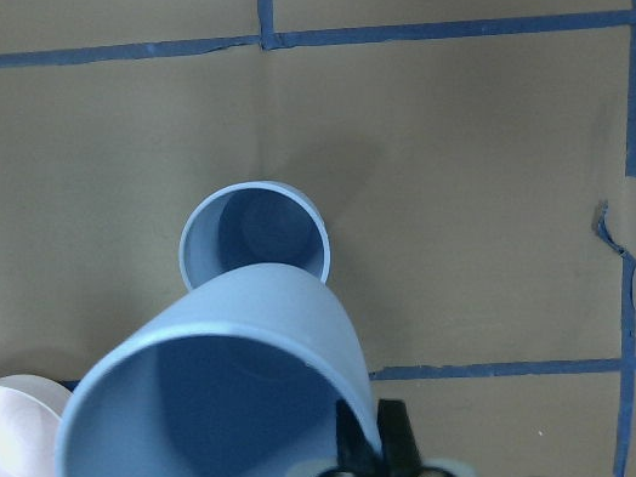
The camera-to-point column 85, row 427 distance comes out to 145 millimeters.
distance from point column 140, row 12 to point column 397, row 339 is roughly 284 millimeters
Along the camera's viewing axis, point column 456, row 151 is 375 millimeters out.
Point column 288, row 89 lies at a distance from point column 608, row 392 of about 313 millimeters.
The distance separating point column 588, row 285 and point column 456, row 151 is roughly 132 millimeters.
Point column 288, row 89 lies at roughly 375 millimeters from the camera.
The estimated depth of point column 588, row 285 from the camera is 386 millimeters.
